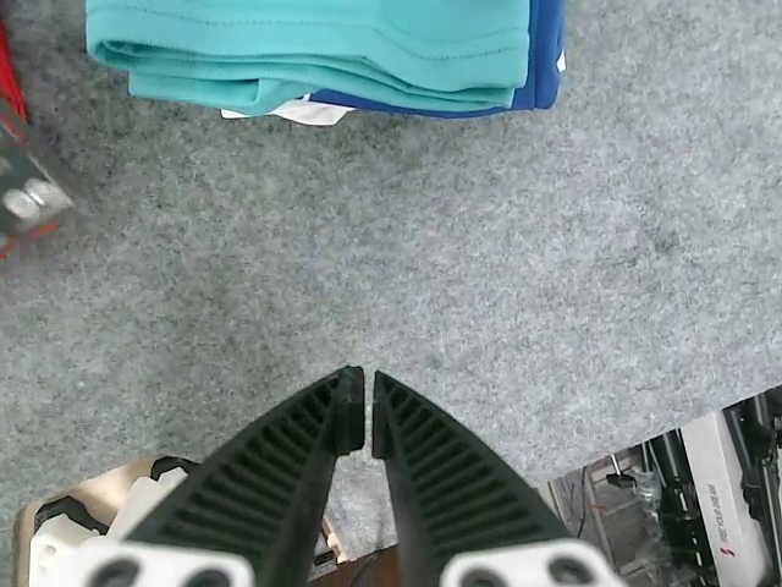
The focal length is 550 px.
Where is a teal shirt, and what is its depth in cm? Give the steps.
Position in the image: (319, 42)
Edges: (94, 57), (527, 57)
Size in pixels = 527 - 94 = 433 px
Real size ≈ 14.0 cm
Distance from the camera = focal length · real size / size in pixels = 550 · 14.0 / 433 = 17.8 cm
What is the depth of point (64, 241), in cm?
23.2
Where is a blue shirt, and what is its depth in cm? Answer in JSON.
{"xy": [546, 49], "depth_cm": 19.4}
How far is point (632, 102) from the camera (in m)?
0.261
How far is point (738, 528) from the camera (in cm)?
107.1
